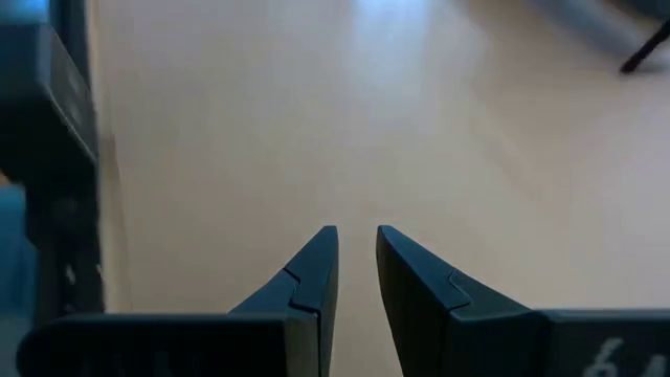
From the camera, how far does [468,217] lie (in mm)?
185

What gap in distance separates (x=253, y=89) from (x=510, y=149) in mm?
173

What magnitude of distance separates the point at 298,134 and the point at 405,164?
0.210 feet

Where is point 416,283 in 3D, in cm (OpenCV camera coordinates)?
(1.8, 2.0, 7.5)

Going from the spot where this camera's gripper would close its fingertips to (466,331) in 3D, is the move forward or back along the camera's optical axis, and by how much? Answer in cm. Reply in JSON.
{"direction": "back", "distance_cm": 5.4}

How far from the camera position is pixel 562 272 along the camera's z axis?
176 mm

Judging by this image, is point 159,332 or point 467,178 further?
point 467,178

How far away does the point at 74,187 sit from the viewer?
0.140 m

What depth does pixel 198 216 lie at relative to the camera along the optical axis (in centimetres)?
15.2

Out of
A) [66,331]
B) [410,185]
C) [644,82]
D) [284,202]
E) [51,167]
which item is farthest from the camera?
[644,82]

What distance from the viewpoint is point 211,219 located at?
152 millimetres

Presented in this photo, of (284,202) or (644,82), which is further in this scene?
(644,82)

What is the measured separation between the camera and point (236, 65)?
0.222 metres

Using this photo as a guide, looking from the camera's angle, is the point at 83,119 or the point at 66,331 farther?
the point at 83,119

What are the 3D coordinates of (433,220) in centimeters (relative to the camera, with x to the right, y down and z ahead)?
(5.1, 1.6, 17.9)

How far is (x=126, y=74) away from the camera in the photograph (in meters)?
0.196

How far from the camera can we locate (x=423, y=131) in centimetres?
22.2

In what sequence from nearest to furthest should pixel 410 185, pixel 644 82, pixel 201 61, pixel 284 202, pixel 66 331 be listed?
pixel 66 331
pixel 284 202
pixel 410 185
pixel 201 61
pixel 644 82

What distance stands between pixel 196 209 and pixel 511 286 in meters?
0.152

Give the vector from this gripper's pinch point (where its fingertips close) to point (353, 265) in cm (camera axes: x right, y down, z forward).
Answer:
(-0.3, 1.5, 4.4)

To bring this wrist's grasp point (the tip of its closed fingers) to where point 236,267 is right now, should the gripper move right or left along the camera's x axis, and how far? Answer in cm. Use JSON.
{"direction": "left", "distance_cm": 5.1}

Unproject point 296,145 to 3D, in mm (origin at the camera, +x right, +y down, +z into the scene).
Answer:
(-21, -25, 190)

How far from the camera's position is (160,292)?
0.422 ft

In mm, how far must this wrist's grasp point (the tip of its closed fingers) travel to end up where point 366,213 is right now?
64

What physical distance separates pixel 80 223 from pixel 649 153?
0.375 meters

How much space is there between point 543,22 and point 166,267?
1.494 ft
